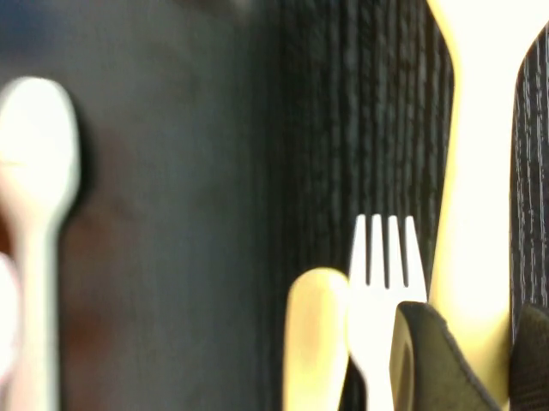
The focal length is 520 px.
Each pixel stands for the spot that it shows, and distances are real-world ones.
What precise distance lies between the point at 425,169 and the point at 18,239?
8.21 inches

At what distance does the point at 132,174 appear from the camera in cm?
25.0

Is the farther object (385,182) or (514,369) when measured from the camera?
(385,182)

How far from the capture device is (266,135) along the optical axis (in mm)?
229

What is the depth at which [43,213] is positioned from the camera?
0.270 metres

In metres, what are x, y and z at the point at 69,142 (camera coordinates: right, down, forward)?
(-0.102, -0.035, 0.264)

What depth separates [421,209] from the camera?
0.690ft

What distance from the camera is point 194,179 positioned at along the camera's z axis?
240 millimetres

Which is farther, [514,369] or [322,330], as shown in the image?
[322,330]

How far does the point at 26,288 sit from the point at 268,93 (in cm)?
15.6

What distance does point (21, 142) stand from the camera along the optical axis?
0.871ft

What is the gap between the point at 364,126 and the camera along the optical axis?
0.216 meters

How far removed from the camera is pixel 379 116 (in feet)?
0.703

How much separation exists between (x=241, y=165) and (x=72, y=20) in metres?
0.116

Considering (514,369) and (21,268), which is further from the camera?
(21,268)

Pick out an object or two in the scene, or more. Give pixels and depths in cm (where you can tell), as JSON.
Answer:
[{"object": "small white fork", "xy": [374, 318], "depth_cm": 19.5}, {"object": "broad yellow handle", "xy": [467, 241]}]

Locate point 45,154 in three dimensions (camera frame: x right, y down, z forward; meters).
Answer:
(-0.114, -0.029, 0.264)
